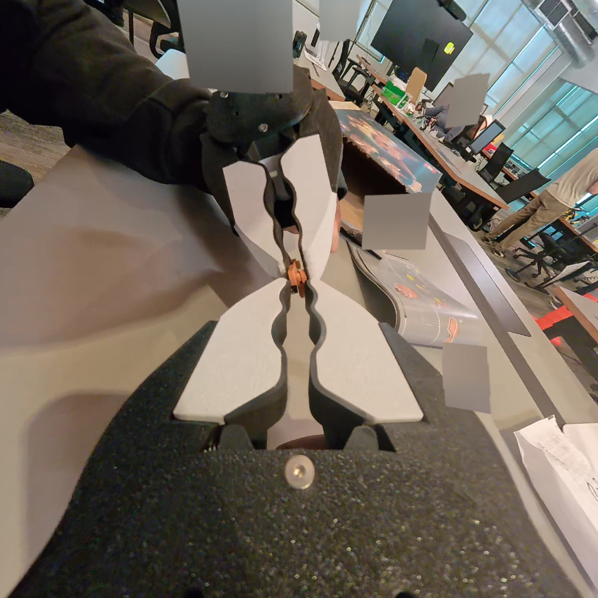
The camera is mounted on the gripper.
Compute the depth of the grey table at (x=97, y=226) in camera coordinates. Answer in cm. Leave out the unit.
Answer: 20.0
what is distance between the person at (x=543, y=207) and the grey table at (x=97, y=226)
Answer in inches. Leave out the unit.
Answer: 165.2
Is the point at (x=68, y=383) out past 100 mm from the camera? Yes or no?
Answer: yes
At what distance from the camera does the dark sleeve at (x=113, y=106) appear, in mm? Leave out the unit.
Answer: 222
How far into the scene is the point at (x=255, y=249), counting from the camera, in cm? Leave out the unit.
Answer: 15.1
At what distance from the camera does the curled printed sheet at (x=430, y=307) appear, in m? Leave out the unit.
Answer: 0.274
